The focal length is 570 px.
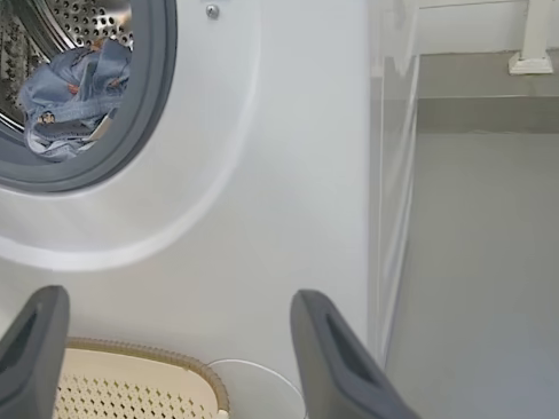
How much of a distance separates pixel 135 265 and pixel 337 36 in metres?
0.25

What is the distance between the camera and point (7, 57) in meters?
0.66

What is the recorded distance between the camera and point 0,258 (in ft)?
1.68

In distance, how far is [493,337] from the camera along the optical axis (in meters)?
0.67

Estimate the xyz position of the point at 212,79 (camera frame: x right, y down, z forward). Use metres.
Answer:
(-0.045, -0.088, 0.377)

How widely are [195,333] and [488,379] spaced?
0.31 meters

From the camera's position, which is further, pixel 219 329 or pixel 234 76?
pixel 219 329

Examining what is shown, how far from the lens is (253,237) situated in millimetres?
420

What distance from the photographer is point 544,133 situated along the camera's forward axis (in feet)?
3.37

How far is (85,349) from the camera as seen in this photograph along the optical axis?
520mm

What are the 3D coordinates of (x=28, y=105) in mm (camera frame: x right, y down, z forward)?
(-238, -100, 502)

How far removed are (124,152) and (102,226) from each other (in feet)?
0.27

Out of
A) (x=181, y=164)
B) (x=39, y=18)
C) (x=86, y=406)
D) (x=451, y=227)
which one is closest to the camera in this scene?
(x=181, y=164)

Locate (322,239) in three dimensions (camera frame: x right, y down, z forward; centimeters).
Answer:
(2.9, 2.1, 40.7)

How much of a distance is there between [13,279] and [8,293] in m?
0.03

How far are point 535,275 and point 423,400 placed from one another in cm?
24.4

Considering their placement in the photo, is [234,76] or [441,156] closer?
[234,76]

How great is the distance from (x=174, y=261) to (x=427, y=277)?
404 mm

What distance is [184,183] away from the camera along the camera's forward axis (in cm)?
42.6

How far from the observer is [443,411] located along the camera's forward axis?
0.59m

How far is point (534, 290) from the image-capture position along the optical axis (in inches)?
28.61

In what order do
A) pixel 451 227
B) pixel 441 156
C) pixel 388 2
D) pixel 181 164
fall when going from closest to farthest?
pixel 388 2 < pixel 181 164 < pixel 451 227 < pixel 441 156

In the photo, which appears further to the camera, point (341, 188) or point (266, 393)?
point (266, 393)
